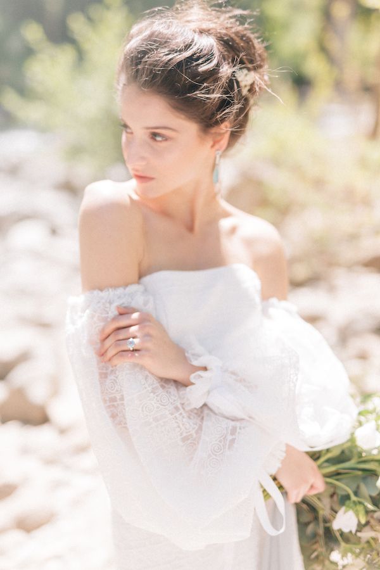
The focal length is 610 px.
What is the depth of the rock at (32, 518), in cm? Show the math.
Opposite edges: (16, 527), (53, 511)
True span ≈ 17.0 cm
Span in the image = sqrt((53 - 16)^2 + (527 - 511)^2) = 40 px
Depth = focal length * true span / span in the image = 610 * 17.0 / 40 = 259.2 cm
